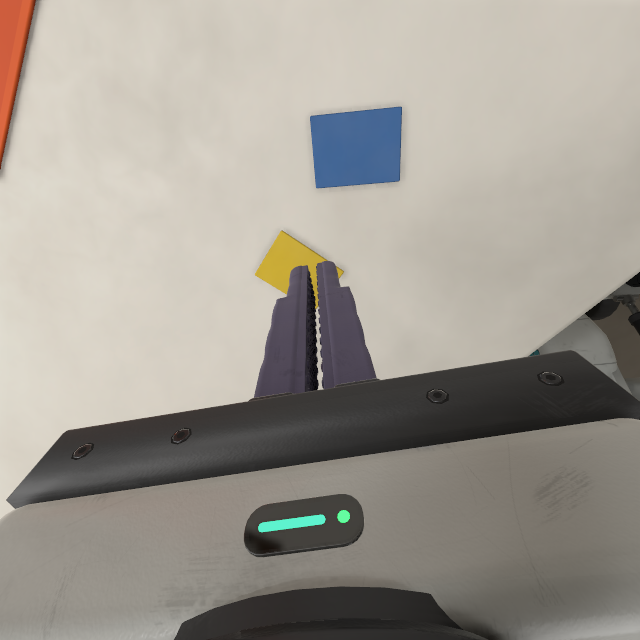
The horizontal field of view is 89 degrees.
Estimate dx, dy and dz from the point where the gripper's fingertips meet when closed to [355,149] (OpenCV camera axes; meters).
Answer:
(0.035, -0.131, 0.090)

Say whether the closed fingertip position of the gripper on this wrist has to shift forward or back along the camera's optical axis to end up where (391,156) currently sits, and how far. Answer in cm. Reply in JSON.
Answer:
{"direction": "forward", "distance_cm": 9.1}

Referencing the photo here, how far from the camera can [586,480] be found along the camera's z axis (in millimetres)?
50

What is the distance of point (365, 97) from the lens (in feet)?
0.92

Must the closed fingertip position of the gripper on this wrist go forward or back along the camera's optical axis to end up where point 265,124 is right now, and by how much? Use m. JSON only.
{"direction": "forward", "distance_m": 0.086}

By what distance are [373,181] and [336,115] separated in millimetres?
64

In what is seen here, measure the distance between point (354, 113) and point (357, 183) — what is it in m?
0.06

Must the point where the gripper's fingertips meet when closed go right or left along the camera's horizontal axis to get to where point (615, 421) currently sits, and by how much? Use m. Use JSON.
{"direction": "right", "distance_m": 0.056}

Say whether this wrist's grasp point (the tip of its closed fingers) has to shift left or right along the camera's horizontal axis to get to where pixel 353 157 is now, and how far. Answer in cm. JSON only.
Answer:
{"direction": "right", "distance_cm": 3.3}

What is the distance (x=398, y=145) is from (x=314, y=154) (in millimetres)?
76

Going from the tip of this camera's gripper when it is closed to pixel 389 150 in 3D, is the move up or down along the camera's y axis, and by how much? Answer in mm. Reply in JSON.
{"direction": "up", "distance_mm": 129}

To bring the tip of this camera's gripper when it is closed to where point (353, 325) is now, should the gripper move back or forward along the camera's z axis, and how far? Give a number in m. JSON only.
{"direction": "back", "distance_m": 0.082}

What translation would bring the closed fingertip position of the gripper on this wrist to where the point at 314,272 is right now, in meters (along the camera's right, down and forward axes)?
(-0.003, -0.027, 0.149)

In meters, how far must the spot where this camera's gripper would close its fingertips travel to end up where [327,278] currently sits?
0.04

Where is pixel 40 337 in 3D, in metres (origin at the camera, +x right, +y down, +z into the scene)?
(-0.359, 0.022, 0.419)

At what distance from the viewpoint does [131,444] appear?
0.07m

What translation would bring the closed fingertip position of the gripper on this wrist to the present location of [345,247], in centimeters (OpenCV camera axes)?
(3.0, -5.2, 13.7)

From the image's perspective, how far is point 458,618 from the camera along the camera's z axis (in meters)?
0.04

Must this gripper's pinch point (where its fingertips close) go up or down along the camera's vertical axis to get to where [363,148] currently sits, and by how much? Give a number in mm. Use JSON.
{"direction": "up", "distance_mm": 131}

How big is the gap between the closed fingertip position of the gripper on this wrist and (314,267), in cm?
15.0
